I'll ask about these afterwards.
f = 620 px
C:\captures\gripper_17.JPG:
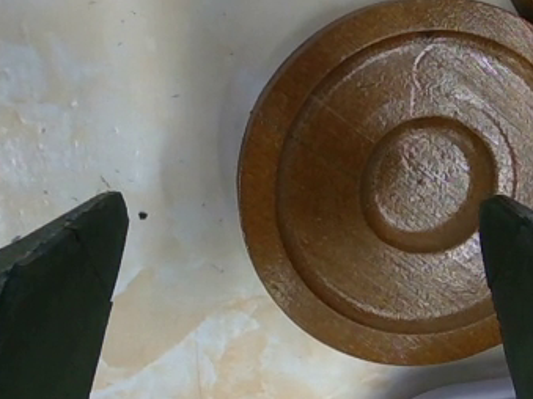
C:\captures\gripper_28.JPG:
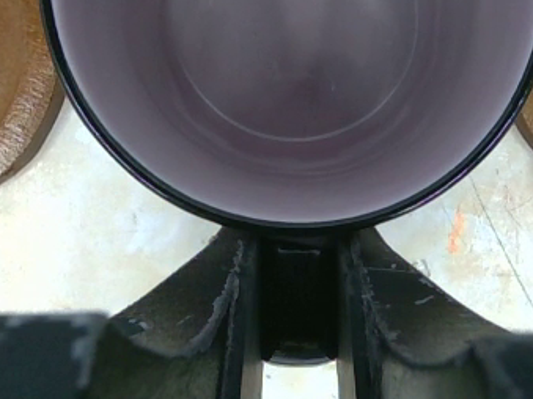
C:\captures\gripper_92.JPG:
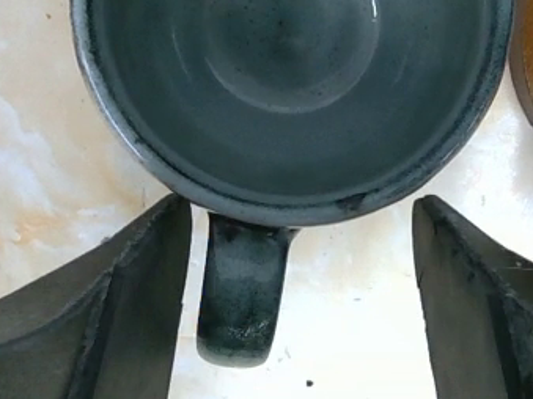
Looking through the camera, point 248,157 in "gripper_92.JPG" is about 13 centimetres away.
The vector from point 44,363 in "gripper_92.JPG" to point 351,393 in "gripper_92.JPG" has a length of 18 centimetres.
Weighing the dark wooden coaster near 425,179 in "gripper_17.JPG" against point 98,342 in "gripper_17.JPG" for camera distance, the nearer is point 98,342 in "gripper_17.JPG".
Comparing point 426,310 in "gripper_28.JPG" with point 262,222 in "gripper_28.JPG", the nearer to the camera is point 426,310 in "gripper_28.JPG".
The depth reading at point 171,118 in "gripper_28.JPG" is 13 centimetres.
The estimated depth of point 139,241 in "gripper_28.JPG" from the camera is 21 centimetres.
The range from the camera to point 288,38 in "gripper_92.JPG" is 15 centimetres.
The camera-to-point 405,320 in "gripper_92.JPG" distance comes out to 22 centimetres.
